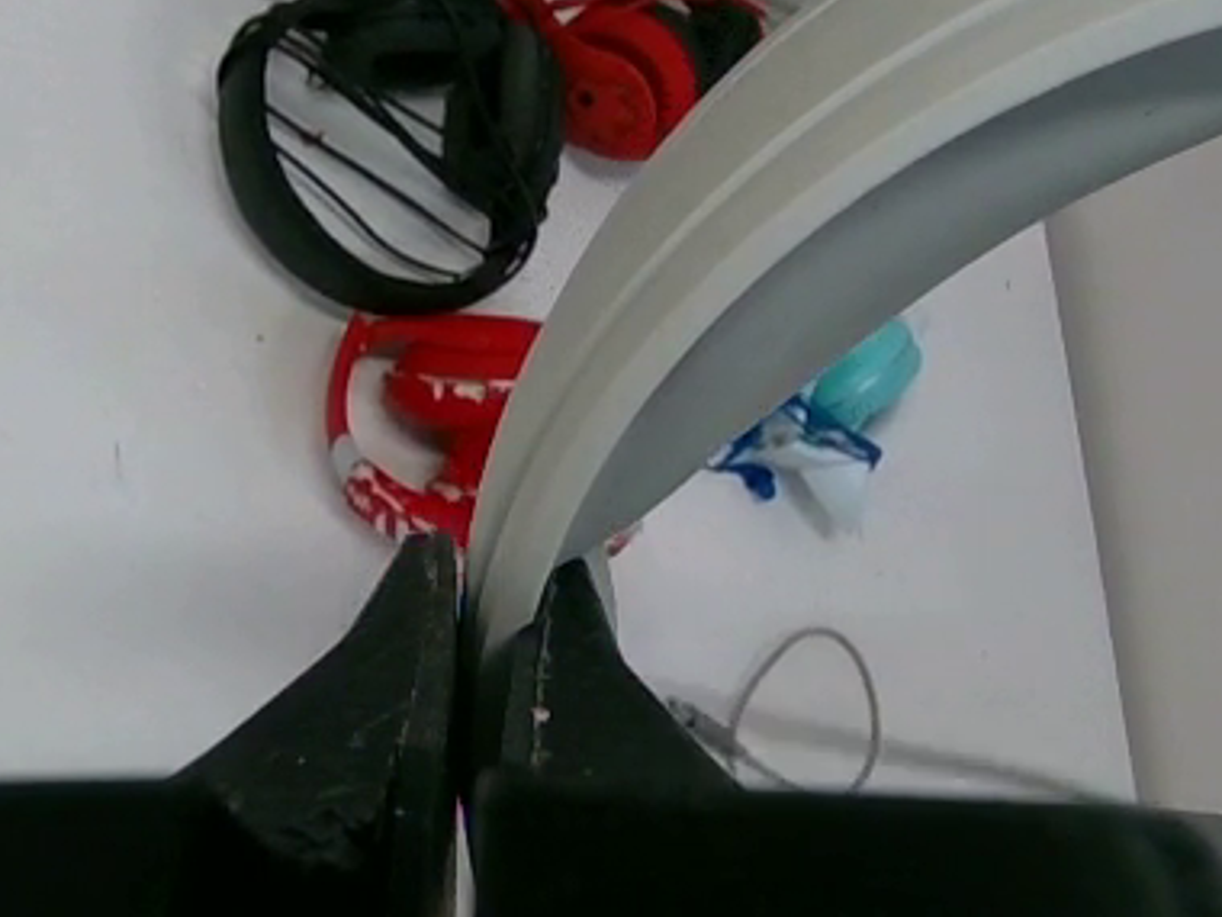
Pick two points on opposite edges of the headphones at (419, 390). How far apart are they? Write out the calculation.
Physical size ≈ 10.0 cm
Edges: (374, 525), (446, 315)
Size in the image = √((446 - 374)² + (525 - 315)²) = 222 px
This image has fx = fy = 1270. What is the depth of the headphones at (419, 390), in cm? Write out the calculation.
Distance from the camera = focal length × physical size / size in the image = 1270 × 10.0 / 222 = 57.2 cm
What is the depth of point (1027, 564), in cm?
88.6
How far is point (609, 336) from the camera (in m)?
0.109
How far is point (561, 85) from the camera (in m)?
0.635
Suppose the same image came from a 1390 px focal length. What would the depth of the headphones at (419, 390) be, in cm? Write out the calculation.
Distance from the camera = focal length × physical size / size in the image = 1390 × 10.0 / 222 = 62.6 cm
